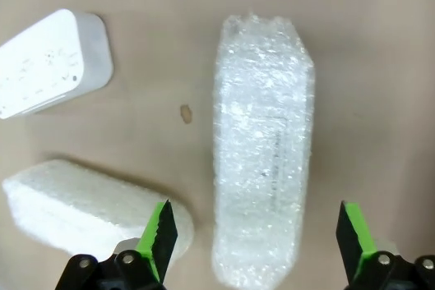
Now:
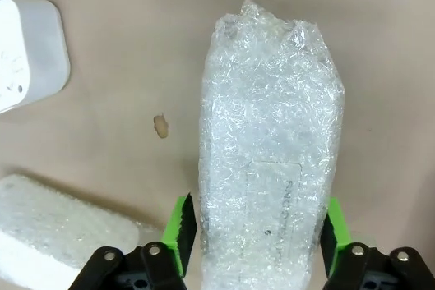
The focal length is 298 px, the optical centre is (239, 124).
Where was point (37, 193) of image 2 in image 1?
[77, 172]
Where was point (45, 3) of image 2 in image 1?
[94, 17]
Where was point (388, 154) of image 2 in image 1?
[374, 136]
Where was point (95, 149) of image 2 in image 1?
[131, 135]
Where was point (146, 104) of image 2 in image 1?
[174, 96]
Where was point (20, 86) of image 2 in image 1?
[74, 76]
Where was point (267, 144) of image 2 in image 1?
[261, 103]
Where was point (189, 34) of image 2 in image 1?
[208, 41]
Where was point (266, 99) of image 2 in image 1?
[258, 70]
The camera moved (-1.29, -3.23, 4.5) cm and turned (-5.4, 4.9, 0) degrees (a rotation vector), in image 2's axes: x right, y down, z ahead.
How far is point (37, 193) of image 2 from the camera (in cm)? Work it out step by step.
In image 1: (77, 172)
Lens distortion: too large to triangulate
Depth by eye ≈ 19.2 cm
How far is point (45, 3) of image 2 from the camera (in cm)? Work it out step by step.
In image 1: (94, 17)
Lens distortion: too large to triangulate
Depth by eye ≈ 16.1 cm
